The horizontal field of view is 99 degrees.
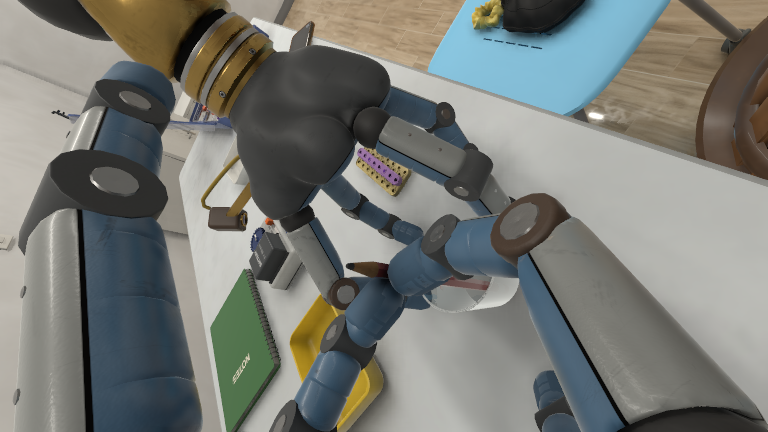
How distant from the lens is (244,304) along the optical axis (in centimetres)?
55.6

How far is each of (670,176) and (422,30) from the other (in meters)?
1.711

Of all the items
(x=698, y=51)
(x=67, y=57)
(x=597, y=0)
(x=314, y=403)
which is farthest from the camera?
(x=67, y=57)

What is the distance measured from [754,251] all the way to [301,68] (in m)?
0.272

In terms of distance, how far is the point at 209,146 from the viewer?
1022mm

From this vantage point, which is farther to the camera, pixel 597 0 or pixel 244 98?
pixel 597 0

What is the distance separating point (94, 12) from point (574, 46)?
696 millimetres

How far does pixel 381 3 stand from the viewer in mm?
2014

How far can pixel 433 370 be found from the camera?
0.972 feet

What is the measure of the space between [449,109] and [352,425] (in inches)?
12.91

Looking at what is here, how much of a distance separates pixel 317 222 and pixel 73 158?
0.153 meters

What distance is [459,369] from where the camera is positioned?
28.0 cm

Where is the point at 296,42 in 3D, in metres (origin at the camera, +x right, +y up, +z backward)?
(-0.191, 0.379, -0.719)

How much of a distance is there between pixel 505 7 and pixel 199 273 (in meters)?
0.902

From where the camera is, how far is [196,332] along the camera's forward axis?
1.323 metres

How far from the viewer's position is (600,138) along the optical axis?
0.252 meters

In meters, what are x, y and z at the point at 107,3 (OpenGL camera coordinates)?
(-0.134, 0.103, -0.159)

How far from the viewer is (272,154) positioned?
182 mm

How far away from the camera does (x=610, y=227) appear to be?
23.2 centimetres

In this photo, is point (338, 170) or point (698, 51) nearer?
point (338, 170)

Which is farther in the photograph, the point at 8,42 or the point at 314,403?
the point at 8,42

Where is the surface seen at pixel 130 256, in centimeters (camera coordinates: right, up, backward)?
(-4.8, -0.8, -6.2)

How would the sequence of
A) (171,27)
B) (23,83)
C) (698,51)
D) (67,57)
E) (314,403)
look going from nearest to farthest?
(314,403), (171,27), (698,51), (23,83), (67,57)
